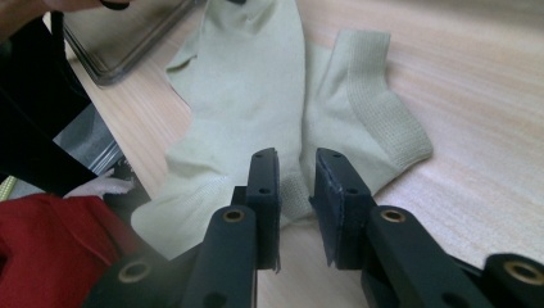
### From the camera's viewpoint, is the spot at pixel (238, 218) closer in than the spot at pixel (128, 30)? Yes or no?
yes

### camera to the spot at pixel (512, 149) longer than camera to the spot at pixel (397, 230)? Yes or no?
yes

### How far are the spot at pixel (511, 32) and the spot at pixel (128, 30) from each other?
11.8 in

### Report the depth value at the spot at pixel (511, 32).
4.8 in

